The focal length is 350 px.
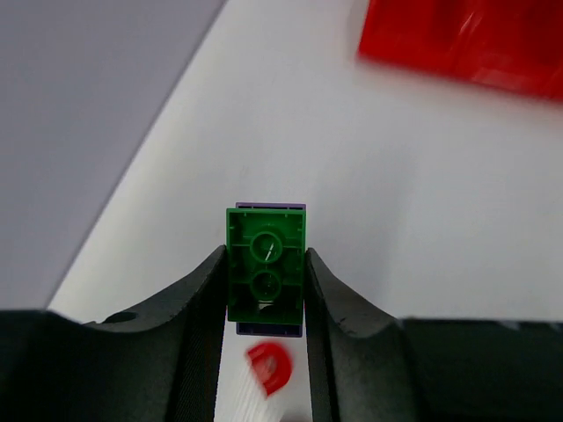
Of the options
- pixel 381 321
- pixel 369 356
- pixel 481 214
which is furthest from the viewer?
pixel 481 214

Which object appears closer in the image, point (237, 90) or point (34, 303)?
point (34, 303)

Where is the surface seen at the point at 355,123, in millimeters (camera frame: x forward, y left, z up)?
(440, -97, 115)

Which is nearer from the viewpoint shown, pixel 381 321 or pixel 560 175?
pixel 381 321

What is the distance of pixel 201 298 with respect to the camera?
94mm

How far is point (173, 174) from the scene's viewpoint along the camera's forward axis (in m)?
0.427

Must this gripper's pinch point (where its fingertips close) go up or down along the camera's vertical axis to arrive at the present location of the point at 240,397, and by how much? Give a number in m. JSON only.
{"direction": "down", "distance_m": 0.165}

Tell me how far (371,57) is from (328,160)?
0.153 m

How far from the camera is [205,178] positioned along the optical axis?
16.65 inches

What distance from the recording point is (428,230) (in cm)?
38.7

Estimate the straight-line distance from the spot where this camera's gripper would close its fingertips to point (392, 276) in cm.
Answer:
26.2

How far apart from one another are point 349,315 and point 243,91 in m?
0.435

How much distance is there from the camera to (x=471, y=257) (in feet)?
1.230

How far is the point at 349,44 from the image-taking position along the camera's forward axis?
0.486 metres

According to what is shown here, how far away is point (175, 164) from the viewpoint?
0.432 metres

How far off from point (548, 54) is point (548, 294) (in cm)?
30.0

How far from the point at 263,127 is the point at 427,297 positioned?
28.0 centimetres

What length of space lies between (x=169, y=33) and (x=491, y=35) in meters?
0.439

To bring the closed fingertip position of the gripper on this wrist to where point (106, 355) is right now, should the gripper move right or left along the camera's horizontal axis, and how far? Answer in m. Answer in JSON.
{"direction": "left", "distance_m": 0.019}

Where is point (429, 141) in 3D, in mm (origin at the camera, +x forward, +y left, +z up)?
(426, -186, 89)

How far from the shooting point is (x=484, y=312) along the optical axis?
1.164 feet

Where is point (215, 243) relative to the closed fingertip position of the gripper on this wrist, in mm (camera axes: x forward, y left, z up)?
(245, 68, -17)

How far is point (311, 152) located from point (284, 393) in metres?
0.272

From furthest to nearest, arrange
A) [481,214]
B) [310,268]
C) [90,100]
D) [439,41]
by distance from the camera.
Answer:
[439,41] > [481,214] > [90,100] > [310,268]

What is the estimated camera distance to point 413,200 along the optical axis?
1.316ft

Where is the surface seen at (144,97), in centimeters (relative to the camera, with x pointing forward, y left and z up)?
(42.8, 17.0, 14.5)

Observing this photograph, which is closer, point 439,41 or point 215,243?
point 215,243
